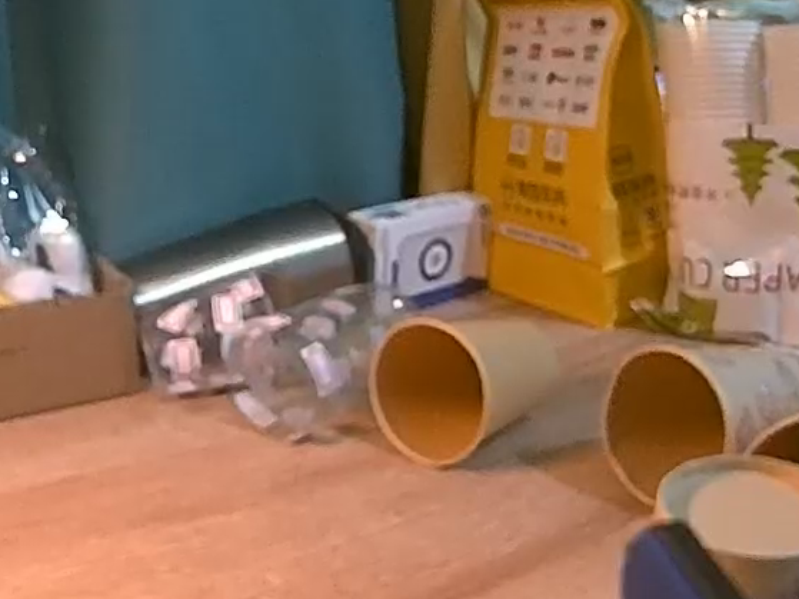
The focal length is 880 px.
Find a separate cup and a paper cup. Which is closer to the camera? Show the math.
Separate cup: at (679, 406), depth ≈ 37.0 cm
Paper cup: at (449, 380), depth ≈ 43.0 cm
Compare the depths: 37.0 < 43.0
Closer to the camera: separate cup
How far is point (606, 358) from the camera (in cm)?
53.2
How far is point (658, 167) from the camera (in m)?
0.57
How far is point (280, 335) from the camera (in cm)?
43.9
